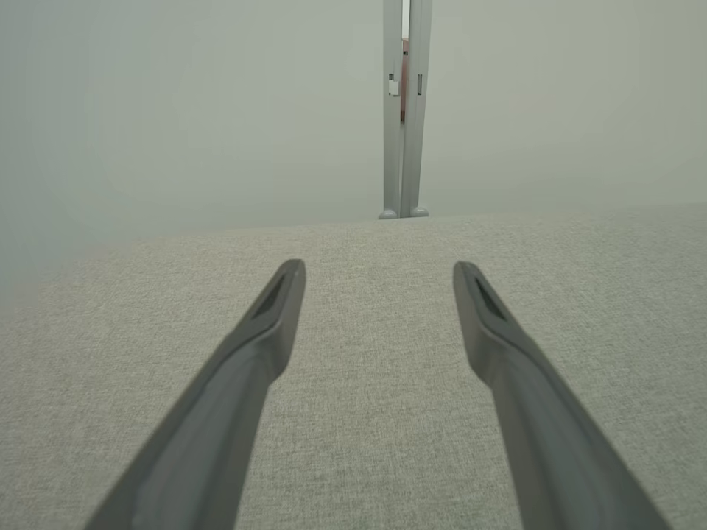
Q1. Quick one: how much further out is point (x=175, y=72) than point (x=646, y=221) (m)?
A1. 0.180m

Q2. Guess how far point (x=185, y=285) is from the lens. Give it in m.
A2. 0.328m

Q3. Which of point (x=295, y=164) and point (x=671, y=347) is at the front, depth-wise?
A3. point (x=671, y=347)

